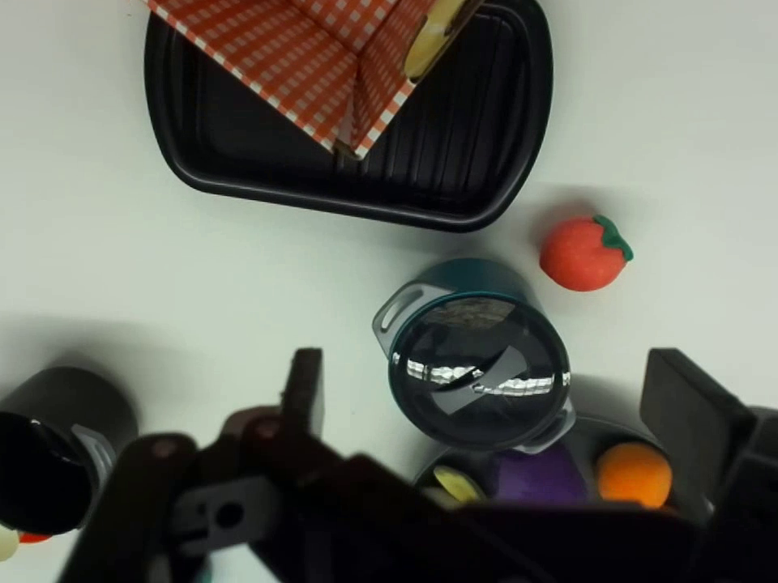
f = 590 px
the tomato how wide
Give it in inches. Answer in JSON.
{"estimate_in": 2}
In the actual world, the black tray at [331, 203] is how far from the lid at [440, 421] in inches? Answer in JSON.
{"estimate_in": 6}
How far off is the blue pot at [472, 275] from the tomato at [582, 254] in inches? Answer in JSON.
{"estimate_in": 3}
